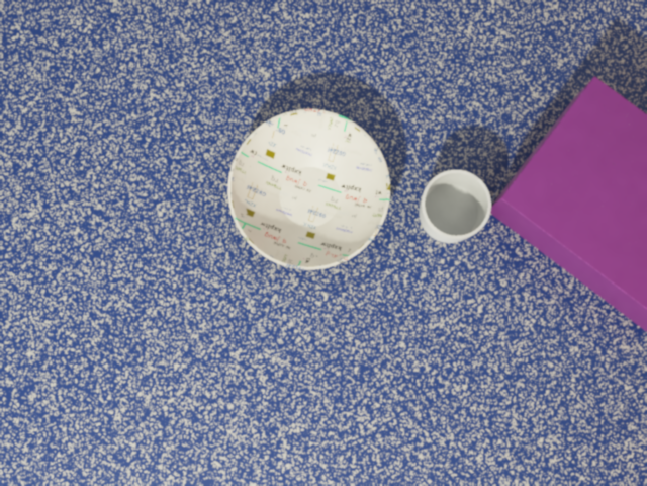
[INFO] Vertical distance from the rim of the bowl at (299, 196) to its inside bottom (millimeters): 46
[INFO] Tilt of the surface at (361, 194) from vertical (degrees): 52
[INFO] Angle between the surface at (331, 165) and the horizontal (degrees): 33
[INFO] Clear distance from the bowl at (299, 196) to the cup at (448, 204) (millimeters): 31
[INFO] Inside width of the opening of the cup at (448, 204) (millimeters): 61
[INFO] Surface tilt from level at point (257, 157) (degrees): 46
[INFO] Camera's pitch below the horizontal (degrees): 83
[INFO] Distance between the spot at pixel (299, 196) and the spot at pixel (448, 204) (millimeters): 151
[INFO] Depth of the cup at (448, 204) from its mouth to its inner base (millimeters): 52
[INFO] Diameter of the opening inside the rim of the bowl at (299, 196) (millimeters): 153
